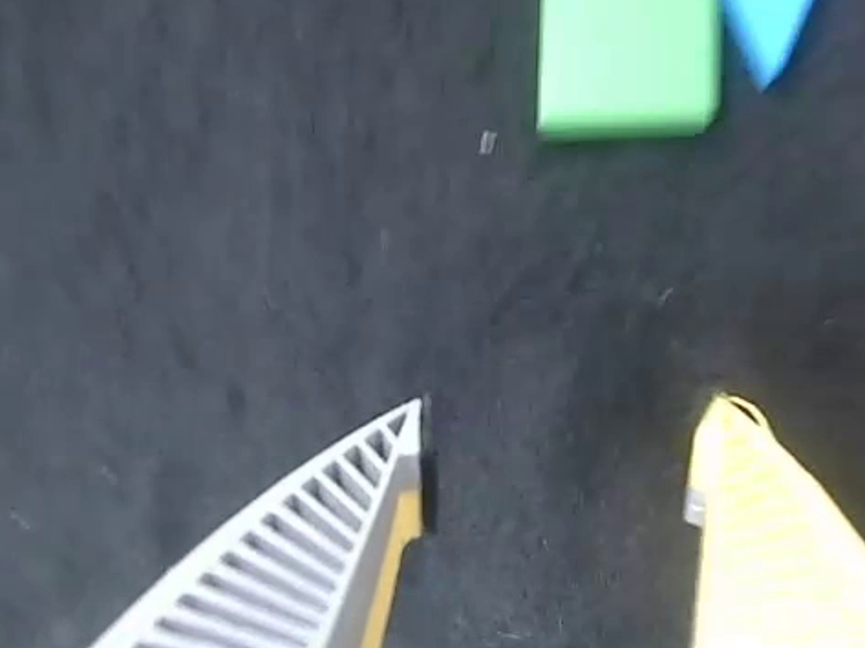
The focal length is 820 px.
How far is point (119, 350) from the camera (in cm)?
20.5
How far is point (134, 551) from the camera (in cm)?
19.7
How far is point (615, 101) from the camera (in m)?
0.18
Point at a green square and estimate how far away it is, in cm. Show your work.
Location: (630, 30)
Edge pixels: (540, 43), (719, 43)
Size in pixels = 719 − 540 = 179 px
Real size ≈ 3.9 cm
Distance from the camera = focal length × real size / size in pixels = 820 × 3.9 / 179 = 17.9 cm
